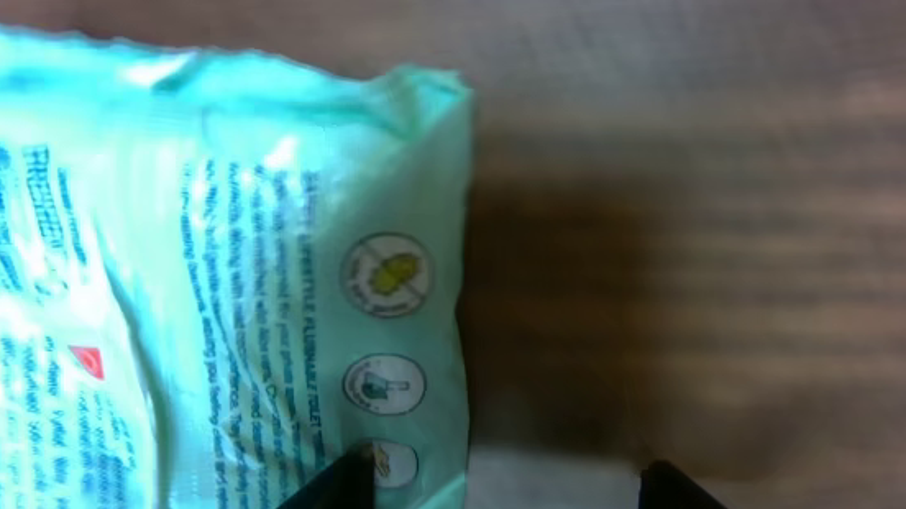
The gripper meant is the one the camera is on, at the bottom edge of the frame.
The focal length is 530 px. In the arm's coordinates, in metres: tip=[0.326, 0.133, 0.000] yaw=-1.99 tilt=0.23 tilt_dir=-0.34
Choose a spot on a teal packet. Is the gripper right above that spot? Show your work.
Teal packet: pixel (230, 186)
Going straight down, the gripper lands at: (512, 458)
Offset right in the picture ~ -0.046 m
Offset up in the picture ~ 0.052 m
Picture right, in the arm's axes = (cos(yaw), sin(yaw)) = (cos(-1.99), sin(-1.99)) = (-0.407, -0.913)
Picture up, in the arm's axes = (-sin(yaw), cos(yaw)) = (0.913, -0.407)
Move = offset right * picture right + offset up * picture up = -0.046 * (-0.407, -0.913) + 0.052 * (0.913, -0.407) = (0.066, 0.021) m
New position = tip + move = (0.326, 0.133) + (0.066, 0.021) = (0.392, 0.154) m
Length of the move = sqrt(0.066**2 + 0.021**2) = 0.069 m
Lined up (within 0.02 m)? 0.069 >= 0.02, so no
